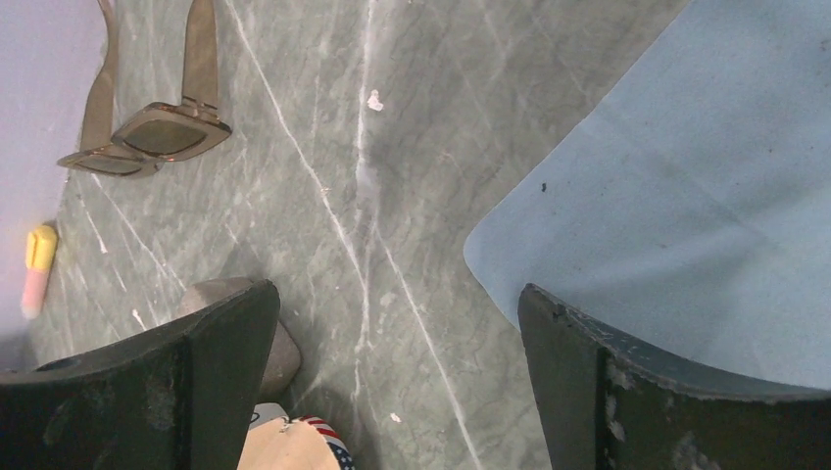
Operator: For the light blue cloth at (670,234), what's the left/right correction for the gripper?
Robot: 83mm right.
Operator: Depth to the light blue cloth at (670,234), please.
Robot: Roughly 126mm.
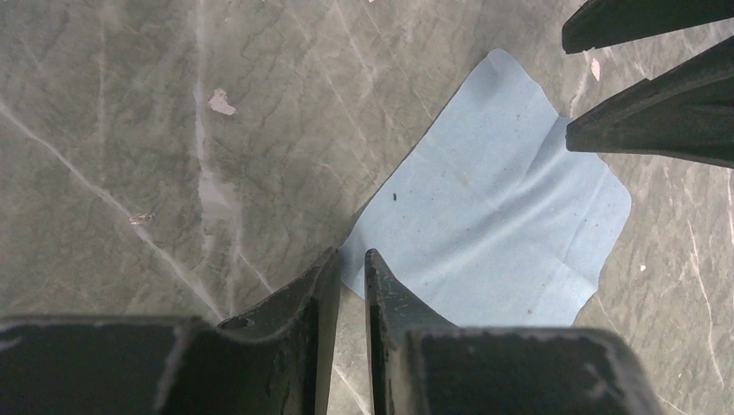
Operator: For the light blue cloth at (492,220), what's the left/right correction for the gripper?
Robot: 68mm right.
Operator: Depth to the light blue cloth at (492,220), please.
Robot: Roughly 182mm.
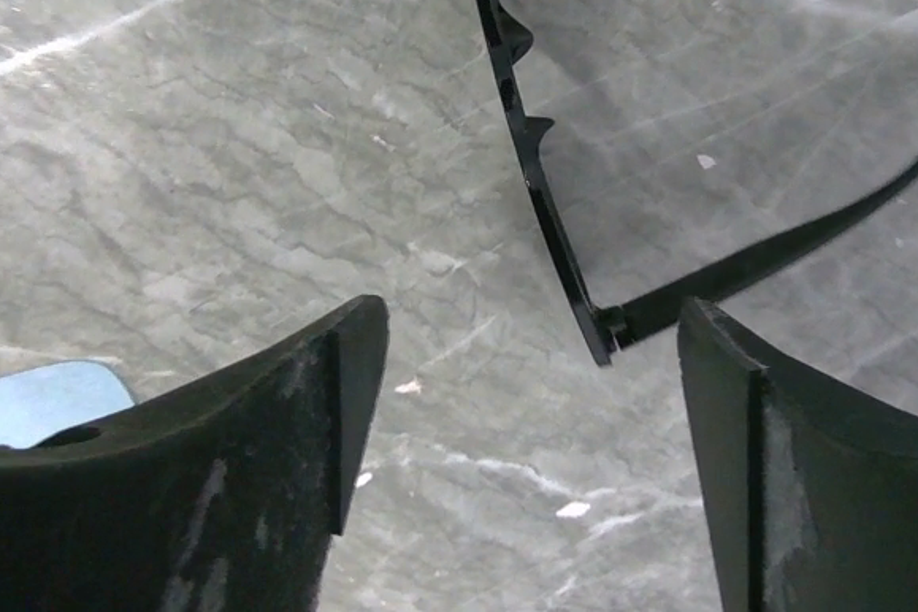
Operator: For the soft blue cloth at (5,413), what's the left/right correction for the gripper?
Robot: 160mm left.
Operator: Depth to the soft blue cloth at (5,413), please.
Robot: Roughly 204mm.
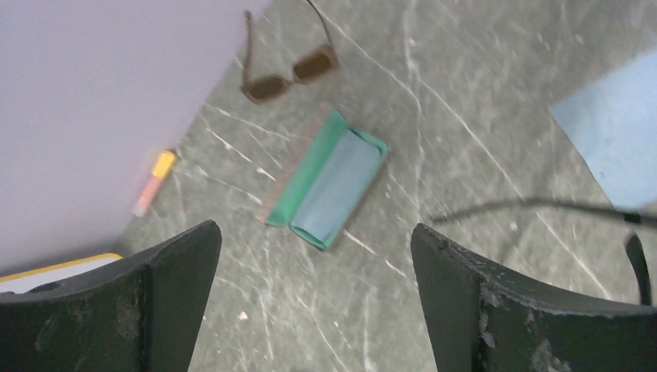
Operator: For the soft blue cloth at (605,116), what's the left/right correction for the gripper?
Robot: 303mm right.
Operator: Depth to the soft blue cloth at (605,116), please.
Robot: Roughly 356mm.
